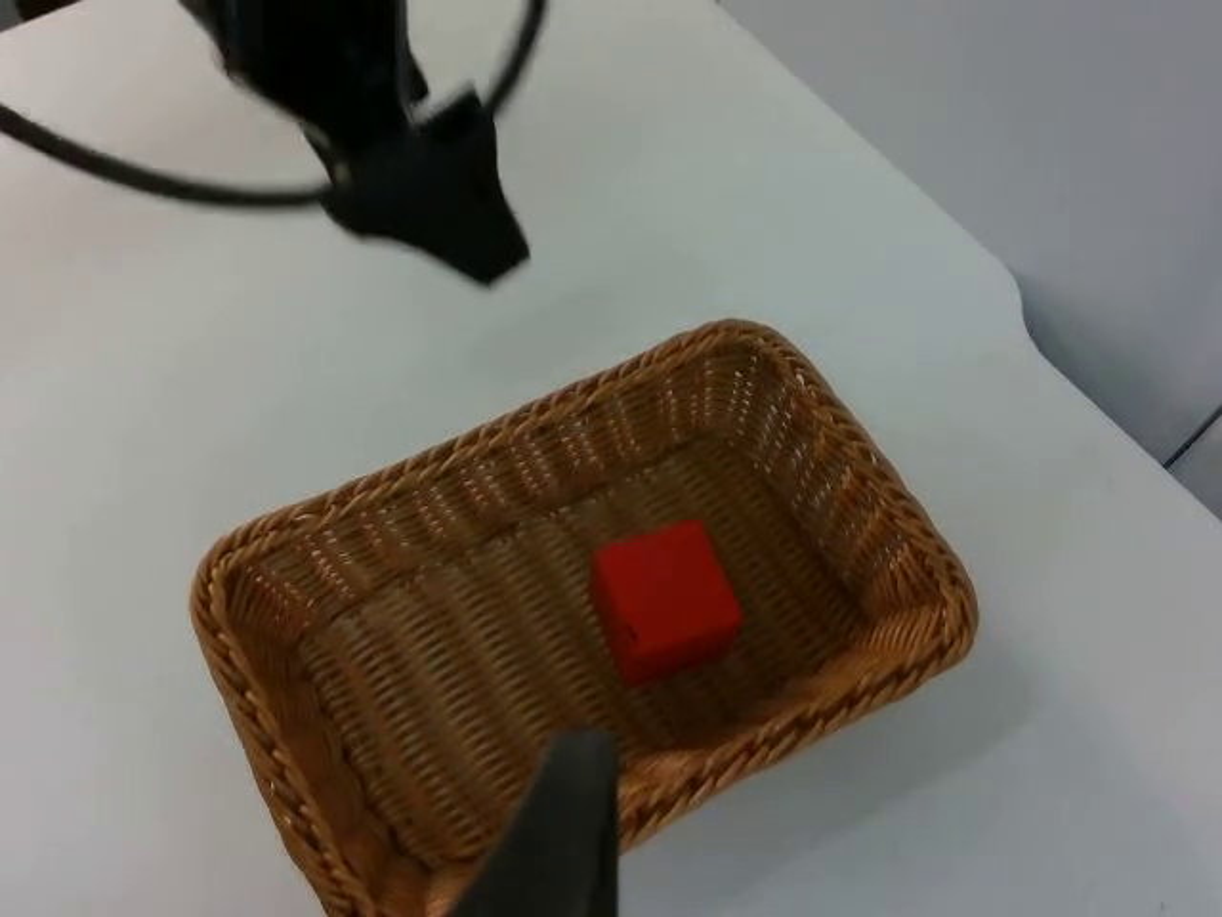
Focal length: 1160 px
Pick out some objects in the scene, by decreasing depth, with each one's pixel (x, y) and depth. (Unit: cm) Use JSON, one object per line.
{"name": "brown wicker basket", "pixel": [394, 656], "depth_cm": 51.3}
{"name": "red cube", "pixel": [665, 604], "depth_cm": 47.6}

